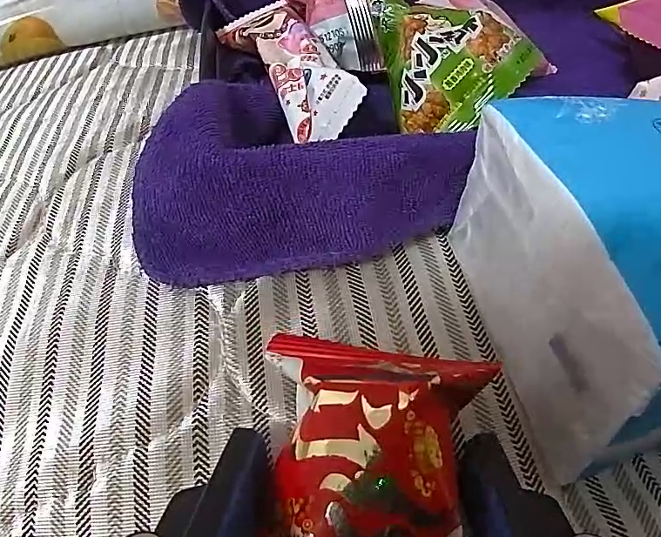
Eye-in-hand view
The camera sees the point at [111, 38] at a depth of 30.2 centimeters.
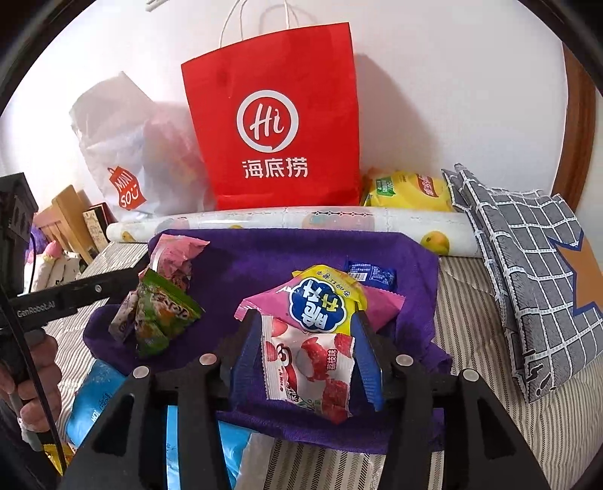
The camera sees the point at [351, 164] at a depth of 26.3 centimeters.
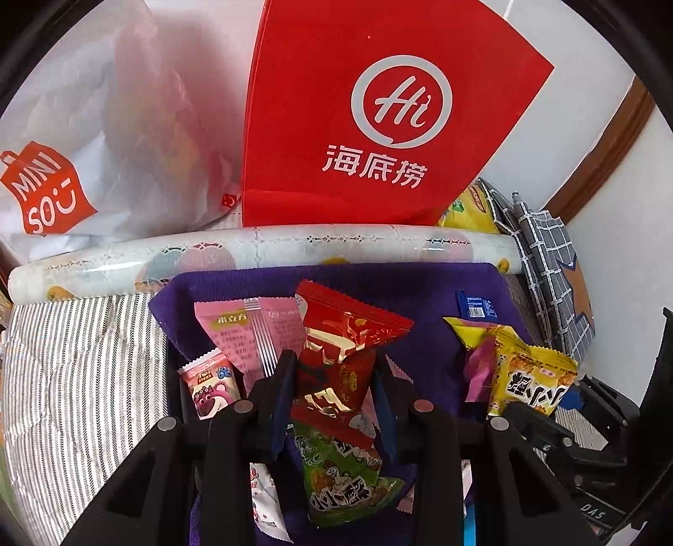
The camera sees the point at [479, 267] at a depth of 26.0 centimeters.
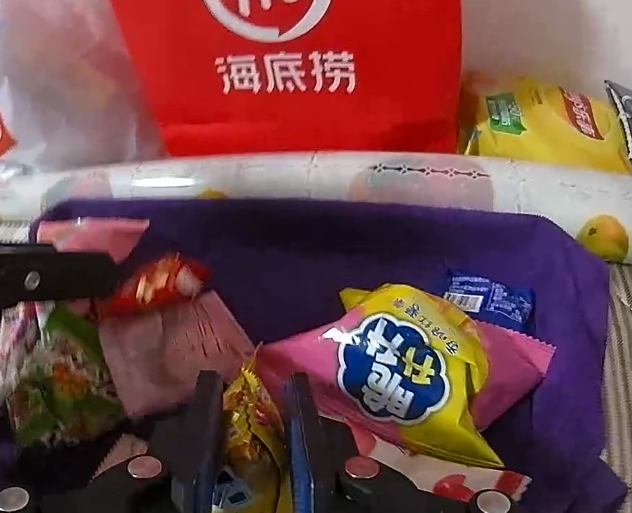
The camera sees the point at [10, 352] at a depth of 18.7 centimeters.
